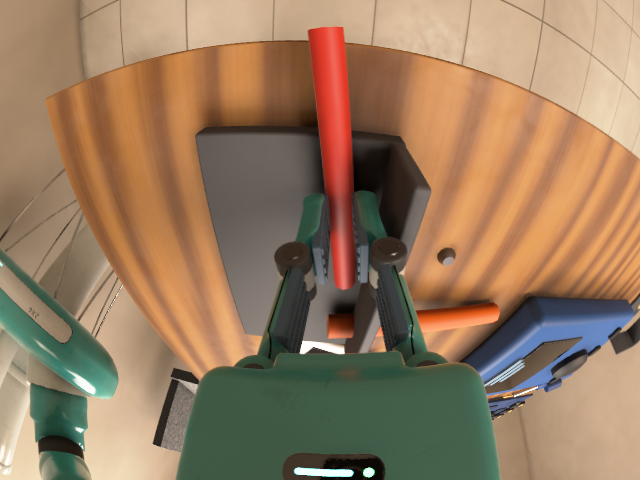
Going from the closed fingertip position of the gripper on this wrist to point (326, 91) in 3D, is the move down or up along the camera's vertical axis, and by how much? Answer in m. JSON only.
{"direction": "up", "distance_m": 0.057}

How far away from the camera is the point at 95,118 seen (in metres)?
0.132

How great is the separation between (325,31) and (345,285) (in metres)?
0.154

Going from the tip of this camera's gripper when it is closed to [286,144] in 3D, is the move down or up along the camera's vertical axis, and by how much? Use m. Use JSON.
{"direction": "up", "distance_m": 0.044}

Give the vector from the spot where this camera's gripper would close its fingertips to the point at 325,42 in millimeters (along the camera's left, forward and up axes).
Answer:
(9, -48, 74)

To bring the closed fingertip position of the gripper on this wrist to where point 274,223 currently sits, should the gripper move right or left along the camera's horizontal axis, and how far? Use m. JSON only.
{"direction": "left", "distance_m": 0.041}

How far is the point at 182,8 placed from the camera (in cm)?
53.7

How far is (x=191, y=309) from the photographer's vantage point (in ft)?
0.916

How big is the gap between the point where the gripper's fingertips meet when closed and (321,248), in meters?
0.031

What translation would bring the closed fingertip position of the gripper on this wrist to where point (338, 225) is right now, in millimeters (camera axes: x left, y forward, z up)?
(0, 13, 1)

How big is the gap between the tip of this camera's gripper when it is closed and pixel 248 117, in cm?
8.4

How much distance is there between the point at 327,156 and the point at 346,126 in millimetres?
18

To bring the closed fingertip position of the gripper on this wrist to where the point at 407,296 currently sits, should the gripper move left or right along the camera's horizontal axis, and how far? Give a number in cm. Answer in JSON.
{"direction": "right", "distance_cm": 2.1}

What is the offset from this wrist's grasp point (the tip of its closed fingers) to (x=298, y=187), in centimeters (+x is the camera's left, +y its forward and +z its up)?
(2.3, 1.6, 2.4)

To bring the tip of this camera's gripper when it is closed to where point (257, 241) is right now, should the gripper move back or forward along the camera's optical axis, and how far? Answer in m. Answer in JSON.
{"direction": "forward", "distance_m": 0.046}

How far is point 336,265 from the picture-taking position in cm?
17.2

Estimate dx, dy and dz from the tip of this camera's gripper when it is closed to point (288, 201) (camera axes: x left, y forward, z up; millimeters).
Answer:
(30, 23, 16)

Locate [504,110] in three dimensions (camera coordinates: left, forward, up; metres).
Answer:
(-0.113, 0.120, 0.079)

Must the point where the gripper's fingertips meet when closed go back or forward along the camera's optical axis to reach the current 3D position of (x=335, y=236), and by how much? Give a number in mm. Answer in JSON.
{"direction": "forward", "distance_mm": 20}
